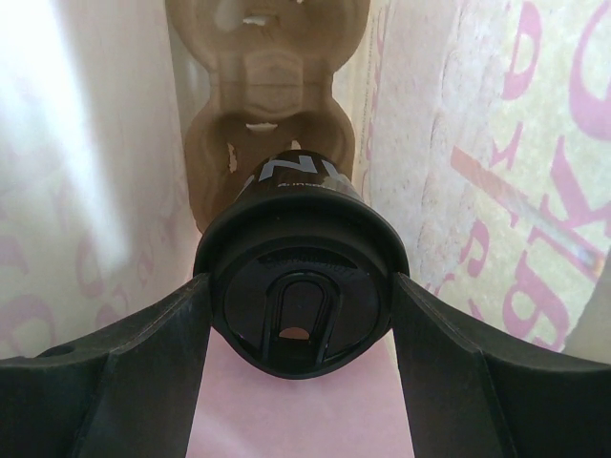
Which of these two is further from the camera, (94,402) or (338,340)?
(338,340)

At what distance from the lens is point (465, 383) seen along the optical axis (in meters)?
0.075

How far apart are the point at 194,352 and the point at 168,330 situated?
0.023 meters

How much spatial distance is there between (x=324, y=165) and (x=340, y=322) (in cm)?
7.3

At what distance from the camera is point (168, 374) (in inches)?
3.64

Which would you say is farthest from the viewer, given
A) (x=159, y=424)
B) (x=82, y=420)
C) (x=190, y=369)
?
(x=190, y=369)

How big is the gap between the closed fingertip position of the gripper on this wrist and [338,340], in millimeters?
28

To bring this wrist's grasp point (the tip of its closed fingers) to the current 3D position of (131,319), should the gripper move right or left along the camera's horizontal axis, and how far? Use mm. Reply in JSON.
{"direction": "left", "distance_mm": 43}

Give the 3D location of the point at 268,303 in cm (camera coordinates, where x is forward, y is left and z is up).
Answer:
(14.2, 1.4, -2.7)

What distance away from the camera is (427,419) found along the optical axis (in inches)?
3.86

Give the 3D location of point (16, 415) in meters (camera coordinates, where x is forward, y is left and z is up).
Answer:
(0.049, 0.038, -0.024)

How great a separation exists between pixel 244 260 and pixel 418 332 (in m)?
0.062

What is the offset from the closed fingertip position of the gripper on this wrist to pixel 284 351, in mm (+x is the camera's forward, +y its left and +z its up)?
(5, 7, -29)

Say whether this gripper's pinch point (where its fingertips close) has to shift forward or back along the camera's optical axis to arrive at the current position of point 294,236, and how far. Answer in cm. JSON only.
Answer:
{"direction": "back", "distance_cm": 2.3}

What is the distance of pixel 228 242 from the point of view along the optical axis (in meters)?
0.139

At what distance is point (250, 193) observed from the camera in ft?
0.487

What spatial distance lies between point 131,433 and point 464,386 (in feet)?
0.221

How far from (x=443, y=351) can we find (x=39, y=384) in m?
0.077

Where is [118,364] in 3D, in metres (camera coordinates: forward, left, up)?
(0.069, 0.034, -0.024)

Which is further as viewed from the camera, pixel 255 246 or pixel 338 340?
pixel 338 340

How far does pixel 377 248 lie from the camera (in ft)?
0.460

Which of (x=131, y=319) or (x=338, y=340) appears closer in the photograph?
(x=131, y=319)

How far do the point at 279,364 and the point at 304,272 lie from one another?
45 mm

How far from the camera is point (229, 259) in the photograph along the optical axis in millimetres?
133

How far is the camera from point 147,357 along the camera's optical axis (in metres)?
0.081

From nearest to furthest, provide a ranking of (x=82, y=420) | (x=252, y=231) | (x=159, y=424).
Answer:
(x=82, y=420)
(x=159, y=424)
(x=252, y=231)

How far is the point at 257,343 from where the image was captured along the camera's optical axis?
0.153m
